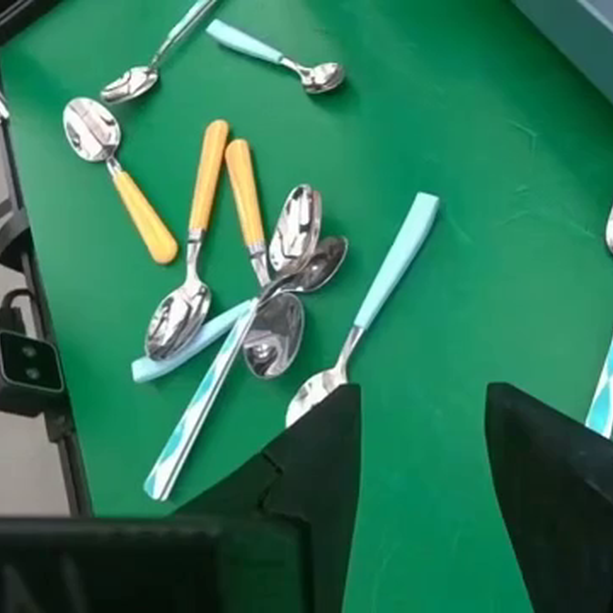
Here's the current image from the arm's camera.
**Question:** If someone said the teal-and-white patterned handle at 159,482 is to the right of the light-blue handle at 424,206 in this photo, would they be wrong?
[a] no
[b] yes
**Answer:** [b]

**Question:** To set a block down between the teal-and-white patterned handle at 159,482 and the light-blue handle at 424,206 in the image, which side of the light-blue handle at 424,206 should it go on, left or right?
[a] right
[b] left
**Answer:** [b]

